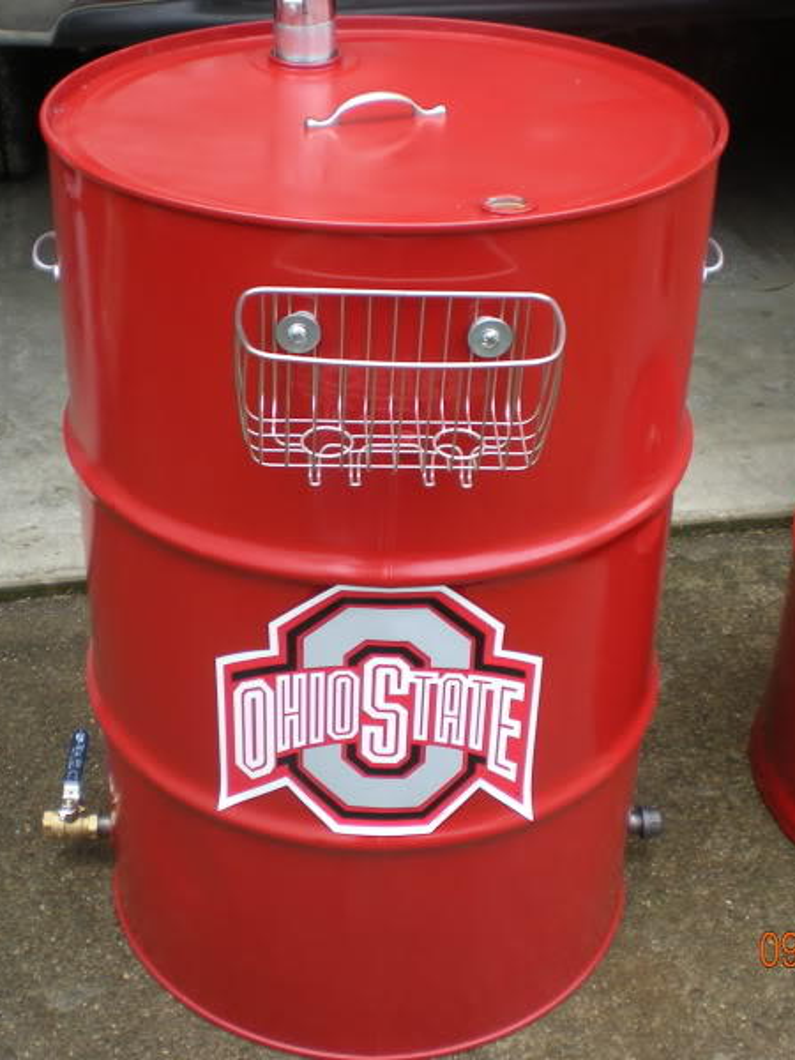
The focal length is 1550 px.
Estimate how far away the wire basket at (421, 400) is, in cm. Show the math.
Endpoints: (234, 383), (558, 387)
Actual span ≈ 23.1 cm
Span in pixels = √((558 − 234)² + (387 − 383)²) = 324 px
Depth = focal length × actual span ÷ span in pixels = 1550 × 23.1 ÷ 324 = 110.5 cm
